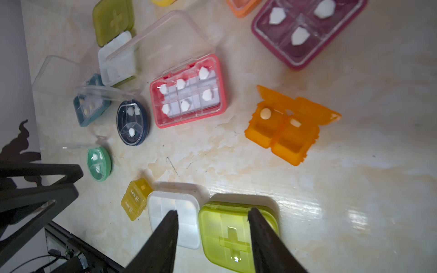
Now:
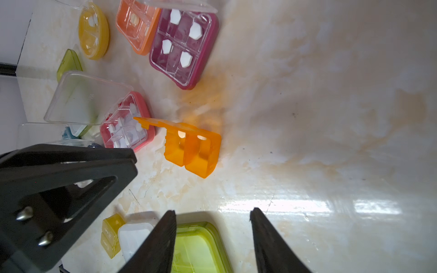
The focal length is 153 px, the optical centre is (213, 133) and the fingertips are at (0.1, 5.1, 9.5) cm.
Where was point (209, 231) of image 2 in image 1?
[273, 215]
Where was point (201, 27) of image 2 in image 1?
[335, 5]
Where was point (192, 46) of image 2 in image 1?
[316, 24]
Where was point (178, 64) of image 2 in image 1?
[288, 39]
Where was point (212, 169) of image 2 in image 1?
[303, 157]
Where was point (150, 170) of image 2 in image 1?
[204, 144]
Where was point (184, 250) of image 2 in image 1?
[241, 228]
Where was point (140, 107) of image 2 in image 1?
[220, 75]
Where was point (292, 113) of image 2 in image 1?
[416, 124]
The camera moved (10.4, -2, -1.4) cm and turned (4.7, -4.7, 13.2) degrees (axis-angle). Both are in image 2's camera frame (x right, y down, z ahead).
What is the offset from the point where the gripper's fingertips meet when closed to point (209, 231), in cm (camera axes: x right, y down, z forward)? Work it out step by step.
Same point in image 1: (273, 215)
Lens distortion: small
With the camera's turn undone = (273, 215) rotated by (-4.7, 4.7, -13.2) degrees = (312, 217)
Shift in x = 312 - 209 = 103 px
Pixels from centre = 312 - 213 = 99 px
Depth = (focal length * move right - pixels from centre * move ahead) / shift = (153 * 10.4 - 99 * (-1.4)) / 103 = (1591.2 - (-138.6)) / 103 = 1729.8 / 103 = 16.8 cm
Right of the camera ≈ -0.4 cm
Down from the camera ≈ 10.0 cm
Offset = (right, down, depth) - fingertips = (-0.4, 10.0, 16.8) - (0.1, 5.1, 9.5) = (-0.5, 4.9, 7.3) cm
Is that point where the fingertips would close? no
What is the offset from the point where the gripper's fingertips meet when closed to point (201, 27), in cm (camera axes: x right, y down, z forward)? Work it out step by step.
Same point in image 1: (335, 5)
Lens distortion: small
With the camera's turn undone = (335, 5) rotated by (-4.7, 4.7, -13.2) degrees = (315, -7)
Shift in x = 315 - 201 = 114 px
Pixels from centre = 315 - 213 = 102 px
Depth = (focal length * move right - pixels from centre * move ahead) / shift = (153 * 10.4 - 102 * (-1.4)) / 114 = (1591.2 - (-142.8)) / 114 = 1734 / 114 = 15.2 cm
Right of the camera ≈ -1.2 cm
Down from the camera ≈ -9.8 cm
Offset = (right, down, depth) - fingertips = (-1.2, -9.8, 15.2) - (0.1, 5.1, 9.5) = (-1.3, -14.9, 5.7) cm
Is that point where the fingertips would close? no
